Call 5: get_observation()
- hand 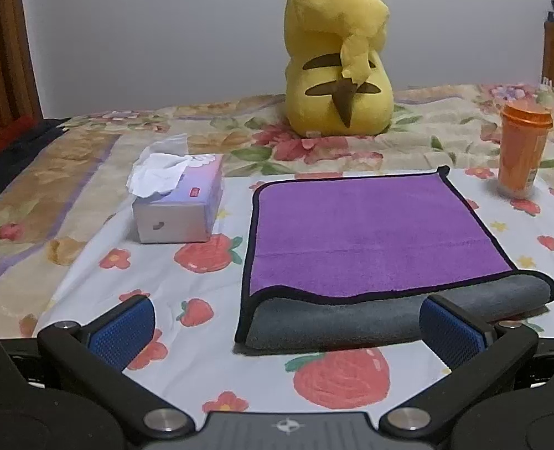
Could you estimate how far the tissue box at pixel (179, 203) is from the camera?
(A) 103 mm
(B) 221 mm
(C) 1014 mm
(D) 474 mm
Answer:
D
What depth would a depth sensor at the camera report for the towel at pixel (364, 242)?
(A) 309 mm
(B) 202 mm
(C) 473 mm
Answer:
C
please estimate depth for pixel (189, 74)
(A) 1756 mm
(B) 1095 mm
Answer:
A
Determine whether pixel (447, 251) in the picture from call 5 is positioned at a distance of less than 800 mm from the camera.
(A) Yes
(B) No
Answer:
A
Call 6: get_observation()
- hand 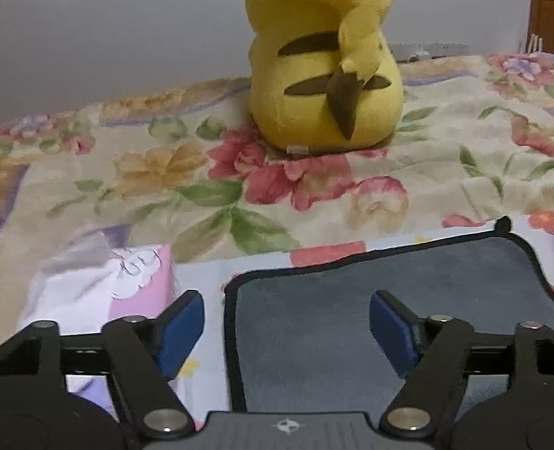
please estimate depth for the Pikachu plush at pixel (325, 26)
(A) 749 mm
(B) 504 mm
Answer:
B
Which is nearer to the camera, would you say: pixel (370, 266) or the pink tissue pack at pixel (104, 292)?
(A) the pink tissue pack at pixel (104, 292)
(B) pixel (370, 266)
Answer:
A
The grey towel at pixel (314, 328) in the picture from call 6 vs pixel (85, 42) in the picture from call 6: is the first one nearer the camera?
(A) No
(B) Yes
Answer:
B
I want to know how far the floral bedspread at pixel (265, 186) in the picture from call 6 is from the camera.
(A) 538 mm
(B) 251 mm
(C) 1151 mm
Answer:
A
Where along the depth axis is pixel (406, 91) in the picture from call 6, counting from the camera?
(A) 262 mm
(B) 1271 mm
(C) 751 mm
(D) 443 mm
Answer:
C
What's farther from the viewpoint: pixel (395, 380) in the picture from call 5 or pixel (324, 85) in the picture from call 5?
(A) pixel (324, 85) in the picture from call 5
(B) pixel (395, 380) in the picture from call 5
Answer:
A
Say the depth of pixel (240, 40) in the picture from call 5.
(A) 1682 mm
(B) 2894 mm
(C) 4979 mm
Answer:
A
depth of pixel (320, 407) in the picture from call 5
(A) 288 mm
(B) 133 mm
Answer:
A
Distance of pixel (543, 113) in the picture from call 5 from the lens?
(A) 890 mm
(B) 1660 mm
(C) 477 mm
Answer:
C
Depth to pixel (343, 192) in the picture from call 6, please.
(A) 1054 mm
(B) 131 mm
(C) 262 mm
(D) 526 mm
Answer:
D
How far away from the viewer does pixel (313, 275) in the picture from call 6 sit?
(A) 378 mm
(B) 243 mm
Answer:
A
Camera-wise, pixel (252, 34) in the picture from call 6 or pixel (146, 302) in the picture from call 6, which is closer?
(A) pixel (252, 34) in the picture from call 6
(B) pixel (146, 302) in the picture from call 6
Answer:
B
